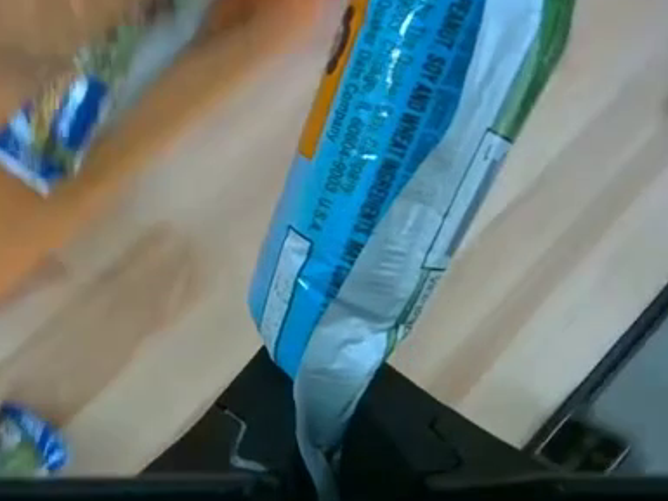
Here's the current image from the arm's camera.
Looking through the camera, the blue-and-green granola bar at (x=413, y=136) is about 7.1 centimeters away.
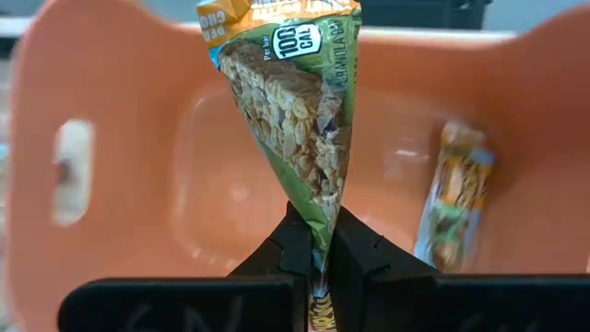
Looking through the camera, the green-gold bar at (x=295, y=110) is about 7.6 centimeters away.
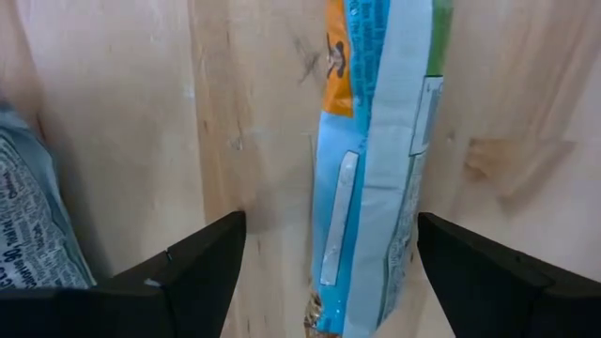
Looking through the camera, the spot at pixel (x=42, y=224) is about 10.1 centimeters away.
